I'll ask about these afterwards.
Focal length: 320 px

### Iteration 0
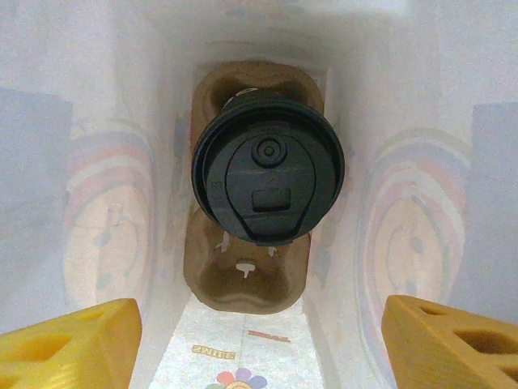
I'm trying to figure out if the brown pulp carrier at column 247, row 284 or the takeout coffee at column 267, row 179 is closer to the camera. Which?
Going with the takeout coffee.
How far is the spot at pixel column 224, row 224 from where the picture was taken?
Depth: 182 mm.

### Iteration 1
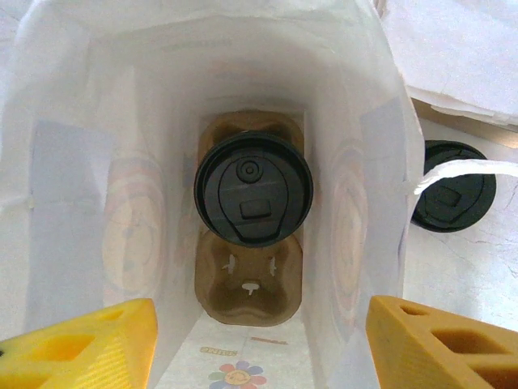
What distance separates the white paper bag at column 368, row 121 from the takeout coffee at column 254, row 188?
I'd say 104 mm.
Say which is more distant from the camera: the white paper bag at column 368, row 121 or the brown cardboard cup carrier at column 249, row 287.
The brown cardboard cup carrier is farther.
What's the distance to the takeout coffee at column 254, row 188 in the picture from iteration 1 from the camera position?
It's about 223 mm away.
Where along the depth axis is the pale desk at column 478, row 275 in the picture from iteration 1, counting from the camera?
Approximately 355 mm.
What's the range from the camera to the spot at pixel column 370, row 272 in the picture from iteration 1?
Its depth is about 138 mm.
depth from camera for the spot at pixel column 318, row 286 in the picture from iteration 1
Looks like 259 mm.
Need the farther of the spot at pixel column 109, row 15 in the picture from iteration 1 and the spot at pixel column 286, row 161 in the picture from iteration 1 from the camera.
That's the spot at pixel column 286, row 161 in the picture from iteration 1.
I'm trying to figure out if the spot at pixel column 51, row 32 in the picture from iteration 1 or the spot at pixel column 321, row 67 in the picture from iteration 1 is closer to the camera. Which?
The spot at pixel column 51, row 32 in the picture from iteration 1 is in front.
